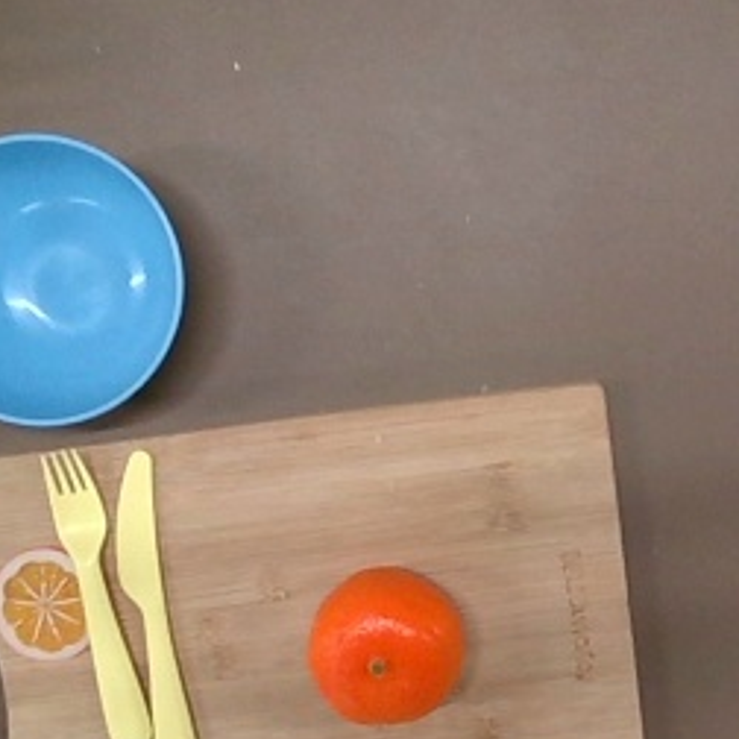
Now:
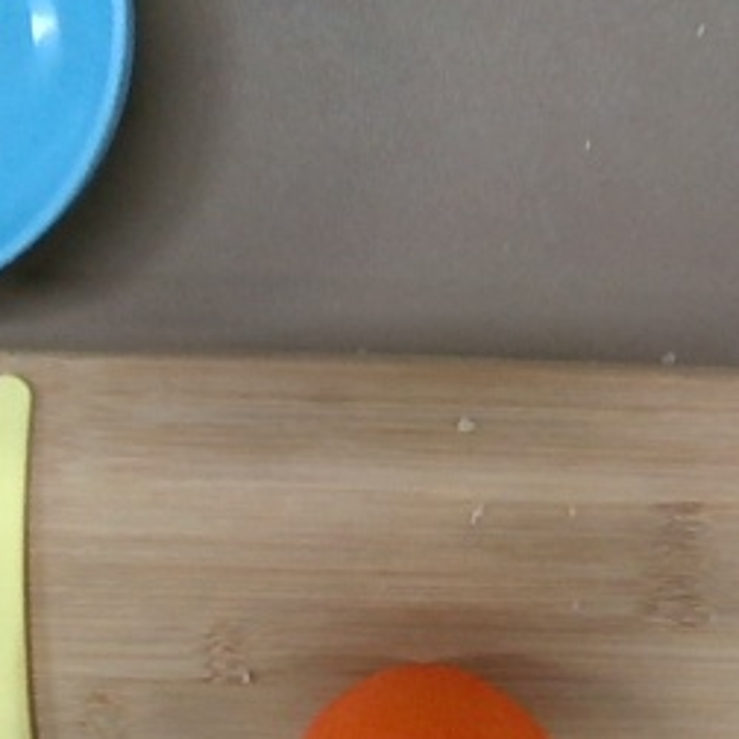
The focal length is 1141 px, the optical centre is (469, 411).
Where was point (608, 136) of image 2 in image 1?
[430, 279]
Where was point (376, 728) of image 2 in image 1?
[350, 596]
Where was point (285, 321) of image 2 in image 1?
[278, 401]
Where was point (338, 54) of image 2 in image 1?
[285, 260]
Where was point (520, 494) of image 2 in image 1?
[413, 471]
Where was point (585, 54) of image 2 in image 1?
[410, 239]
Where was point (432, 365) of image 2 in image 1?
[356, 410]
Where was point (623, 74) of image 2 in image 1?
[431, 246]
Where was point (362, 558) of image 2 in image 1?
[336, 520]
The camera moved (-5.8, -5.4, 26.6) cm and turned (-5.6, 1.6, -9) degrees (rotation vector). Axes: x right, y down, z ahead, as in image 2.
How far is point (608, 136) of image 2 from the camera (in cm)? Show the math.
Match in image 1: (430, 279)
Lens distortion: small
Corrected for the turn = (430, 279) rotated by (5.6, -1.6, 9) degrees = (428, 157)
Shift in x = 428 - 608 = -180 px
Pixels from centre = 428 - 469 = -41 px
Depth = (focal length * move right - pixels from centre * move ahead) / shift = (1141 * (-5.8) - (-41) * 26.6) / (-180) = (-6617.8 - (-1090.6)) / (-180) = -5527.2 / (-180) = 30.7 cm
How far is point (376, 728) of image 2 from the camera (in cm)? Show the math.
Match in image 1: (350, 596)
Lens distortion: small
Corrected for the turn = (350, 596) rotated by (5.6, -1.6, 9) degrees = (301, 461)
Shift in y = 461 - 728 = -267 px
Pixels from centre = 461 - 411 = 50 px
Depth = (focal length * move down - pixels from centre * move ahead) / shift = (1141 * (-5.4) - 50 * 26.6) / (-267) = (-6161.4 - 1330) / (-267) = -7491.4 / (-267) = 28.1 cm
